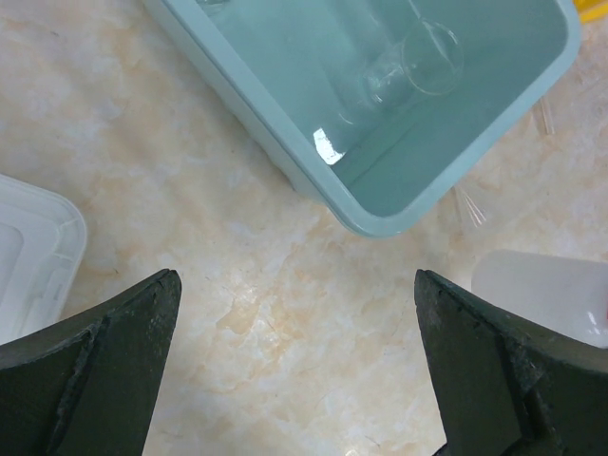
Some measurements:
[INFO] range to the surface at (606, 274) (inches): 10.7
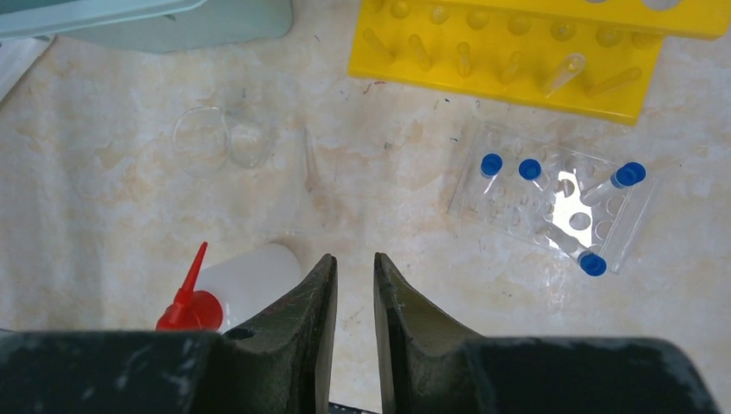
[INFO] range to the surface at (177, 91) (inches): 15.3
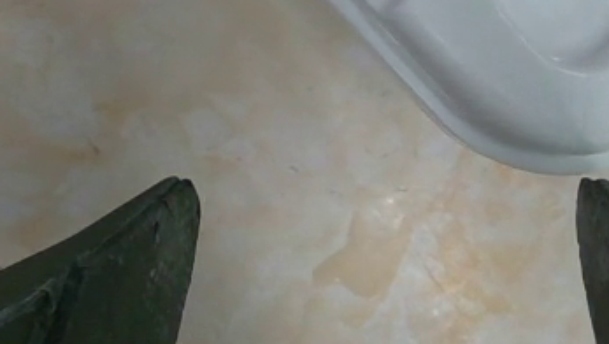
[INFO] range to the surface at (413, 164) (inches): 11.6
